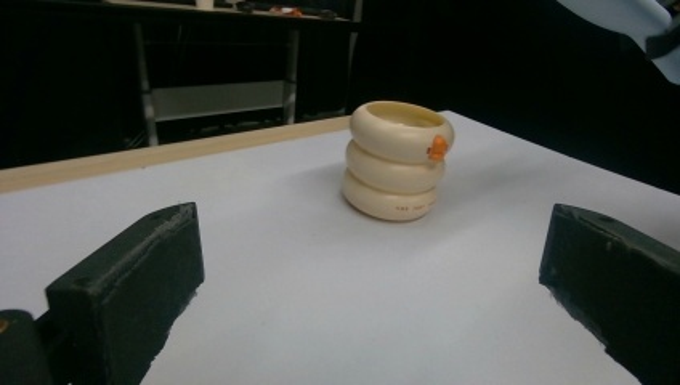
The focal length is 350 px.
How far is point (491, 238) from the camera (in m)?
0.354
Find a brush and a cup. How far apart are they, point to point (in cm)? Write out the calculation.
Brush: pixel (642, 21), depth ~ 24.7 cm
Cup: pixel (400, 161), depth ~ 31.7 cm
Offset across the image ~ 18.6 cm
Depth offset = 31.7 - 24.7 = 7.0 cm
Straight-line distance = sqrt(offset across the image**2 + depth offset**2) = sqrt(18.6**2 + 7.0**2) = 19.9 cm
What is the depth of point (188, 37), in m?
1.546
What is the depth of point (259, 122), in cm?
228.3
